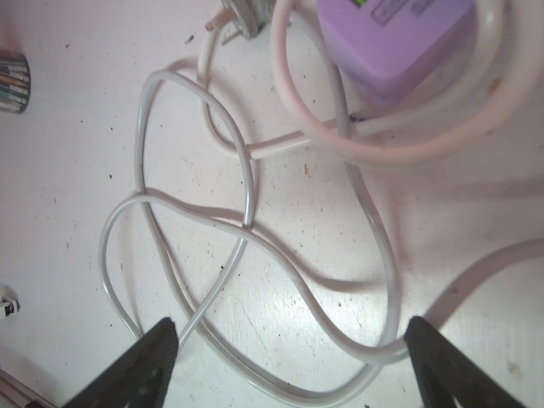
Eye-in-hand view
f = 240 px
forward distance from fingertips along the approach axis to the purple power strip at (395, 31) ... 0.04 metres.
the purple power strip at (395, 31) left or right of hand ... Right.
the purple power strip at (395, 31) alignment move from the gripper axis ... Right 0.04 metres, up 0.10 metres.
